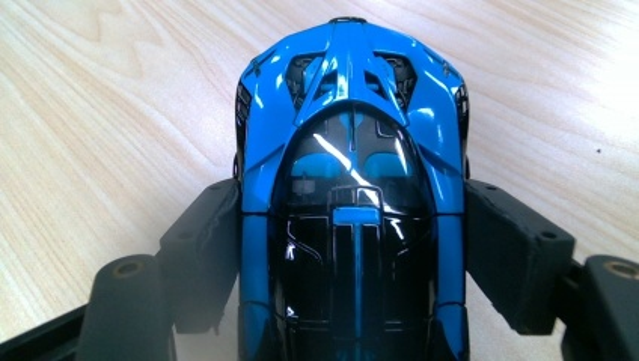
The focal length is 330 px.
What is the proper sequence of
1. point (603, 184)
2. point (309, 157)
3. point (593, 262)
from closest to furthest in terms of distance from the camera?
point (593, 262)
point (309, 157)
point (603, 184)

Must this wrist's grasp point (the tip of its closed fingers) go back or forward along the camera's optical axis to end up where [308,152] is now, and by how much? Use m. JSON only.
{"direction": "back", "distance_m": 0.032}

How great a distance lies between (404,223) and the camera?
7.7 cm

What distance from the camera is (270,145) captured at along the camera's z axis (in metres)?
0.082

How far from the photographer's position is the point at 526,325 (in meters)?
0.068

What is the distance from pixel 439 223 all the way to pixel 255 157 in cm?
4.8

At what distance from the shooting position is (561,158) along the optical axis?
144 mm

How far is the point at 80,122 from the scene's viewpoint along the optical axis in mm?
161

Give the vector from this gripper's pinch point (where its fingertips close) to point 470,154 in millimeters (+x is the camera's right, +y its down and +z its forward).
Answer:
(59, -18, 34)

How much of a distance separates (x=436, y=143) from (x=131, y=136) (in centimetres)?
14.1

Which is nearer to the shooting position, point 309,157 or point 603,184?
point 309,157

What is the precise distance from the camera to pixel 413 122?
8.2 centimetres

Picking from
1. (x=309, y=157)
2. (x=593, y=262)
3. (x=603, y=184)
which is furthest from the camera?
(x=603, y=184)

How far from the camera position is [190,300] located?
0.065 m

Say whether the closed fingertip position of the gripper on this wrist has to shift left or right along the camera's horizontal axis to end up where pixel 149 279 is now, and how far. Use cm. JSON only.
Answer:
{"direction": "left", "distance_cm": 3.9}

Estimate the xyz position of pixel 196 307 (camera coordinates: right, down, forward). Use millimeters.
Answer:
(-25, 26, 66)

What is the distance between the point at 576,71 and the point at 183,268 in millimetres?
197

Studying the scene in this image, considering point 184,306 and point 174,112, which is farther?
point 174,112

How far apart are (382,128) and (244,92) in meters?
0.037

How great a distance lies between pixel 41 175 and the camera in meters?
0.150

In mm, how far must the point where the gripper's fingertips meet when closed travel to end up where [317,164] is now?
35

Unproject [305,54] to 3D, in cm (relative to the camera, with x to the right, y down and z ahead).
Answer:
(-0.4, -3.3, 8.6)

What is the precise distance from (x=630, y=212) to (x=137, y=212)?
0.674 feet

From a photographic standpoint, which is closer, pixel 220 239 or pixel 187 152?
pixel 220 239

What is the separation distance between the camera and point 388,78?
3.29 inches

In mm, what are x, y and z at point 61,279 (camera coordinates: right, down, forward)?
(-104, 40, 130)

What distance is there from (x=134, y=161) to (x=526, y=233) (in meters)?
0.154
